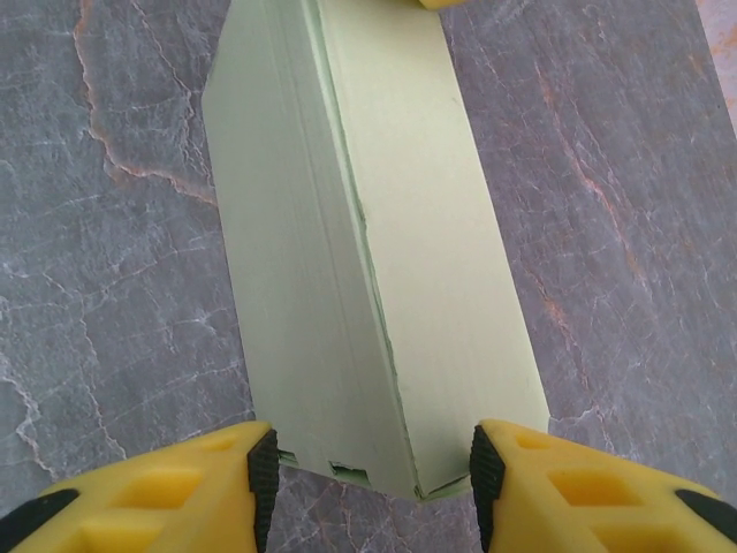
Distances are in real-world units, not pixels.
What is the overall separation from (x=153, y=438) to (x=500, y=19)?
0.335m

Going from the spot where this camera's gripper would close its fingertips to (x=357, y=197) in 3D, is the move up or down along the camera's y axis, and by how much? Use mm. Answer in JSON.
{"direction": "up", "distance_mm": 52}

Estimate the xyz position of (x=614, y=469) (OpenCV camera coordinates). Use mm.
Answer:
(37, 30, 69)

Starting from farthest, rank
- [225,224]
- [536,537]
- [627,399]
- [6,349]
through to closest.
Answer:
[627,399] → [225,224] → [6,349] → [536,537]

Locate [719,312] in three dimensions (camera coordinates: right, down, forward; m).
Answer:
(0.286, 0.033, 0.369)

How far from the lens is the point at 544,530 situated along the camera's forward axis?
0.057 meters

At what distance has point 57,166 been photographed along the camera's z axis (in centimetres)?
16.0

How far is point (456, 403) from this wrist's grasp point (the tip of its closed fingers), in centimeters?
2.1

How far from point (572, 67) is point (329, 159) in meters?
0.327

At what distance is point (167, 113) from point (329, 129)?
4.52 inches

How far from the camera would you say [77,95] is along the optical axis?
16.9cm

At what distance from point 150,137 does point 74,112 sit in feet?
0.087

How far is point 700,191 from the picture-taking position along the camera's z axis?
1.339 feet

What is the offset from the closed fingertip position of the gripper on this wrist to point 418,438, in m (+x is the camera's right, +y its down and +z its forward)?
(0.009, -0.001, 0.001)

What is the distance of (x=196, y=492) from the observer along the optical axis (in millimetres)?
63

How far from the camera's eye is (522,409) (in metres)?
0.109

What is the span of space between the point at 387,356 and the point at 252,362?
87 mm

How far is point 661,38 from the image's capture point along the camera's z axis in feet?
1.480

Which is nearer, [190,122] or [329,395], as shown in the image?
[329,395]

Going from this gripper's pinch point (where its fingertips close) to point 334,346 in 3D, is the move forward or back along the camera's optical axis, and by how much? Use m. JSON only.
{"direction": "forward", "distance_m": 0.020}

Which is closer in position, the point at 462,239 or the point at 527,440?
the point at 527,440

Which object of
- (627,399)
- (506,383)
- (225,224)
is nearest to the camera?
(506,383)

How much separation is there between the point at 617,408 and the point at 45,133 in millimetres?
323

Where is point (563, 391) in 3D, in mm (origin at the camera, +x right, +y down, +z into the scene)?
(109, 68, 257)

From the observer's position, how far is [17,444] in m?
0.136

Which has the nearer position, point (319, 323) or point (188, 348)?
point (319, 323)

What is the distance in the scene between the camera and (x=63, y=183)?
0.160 meters
